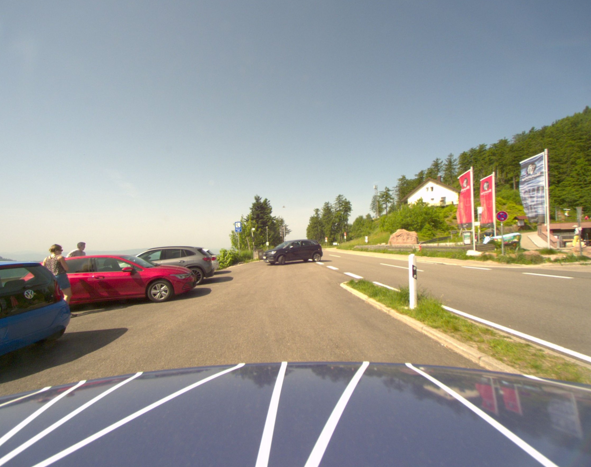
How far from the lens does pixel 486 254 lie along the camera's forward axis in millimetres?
16690

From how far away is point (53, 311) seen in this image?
145 inches

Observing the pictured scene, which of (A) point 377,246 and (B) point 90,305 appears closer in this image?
(B) point 90,305

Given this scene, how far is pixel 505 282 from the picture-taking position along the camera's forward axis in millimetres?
8935

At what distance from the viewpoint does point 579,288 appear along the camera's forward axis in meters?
7.74

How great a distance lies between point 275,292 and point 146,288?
12.1 ft

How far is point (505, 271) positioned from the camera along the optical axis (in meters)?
12.3

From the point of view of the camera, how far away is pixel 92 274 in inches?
237

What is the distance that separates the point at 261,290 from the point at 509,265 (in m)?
13.7

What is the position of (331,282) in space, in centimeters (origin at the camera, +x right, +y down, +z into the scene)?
(134, 189, 933)

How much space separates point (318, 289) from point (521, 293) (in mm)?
5811

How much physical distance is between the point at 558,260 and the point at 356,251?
898 inches

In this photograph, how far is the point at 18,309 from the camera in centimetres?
309

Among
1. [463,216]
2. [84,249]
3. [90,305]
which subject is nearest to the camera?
[90,305]

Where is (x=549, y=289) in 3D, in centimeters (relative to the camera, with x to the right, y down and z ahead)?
(774, 172, 772)

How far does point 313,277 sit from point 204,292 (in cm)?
466

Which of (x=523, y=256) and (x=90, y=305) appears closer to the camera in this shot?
(x=90, y=305)

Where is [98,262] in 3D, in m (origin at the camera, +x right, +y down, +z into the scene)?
(-5.33, 0.78, 6.24)

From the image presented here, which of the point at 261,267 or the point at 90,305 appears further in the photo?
the point at 261,267

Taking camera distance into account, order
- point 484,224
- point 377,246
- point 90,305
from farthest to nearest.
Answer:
point 377,246
point 484,224
point 90,305

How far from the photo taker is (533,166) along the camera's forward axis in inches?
600

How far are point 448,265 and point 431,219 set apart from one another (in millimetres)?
31079

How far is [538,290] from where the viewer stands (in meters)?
7.57
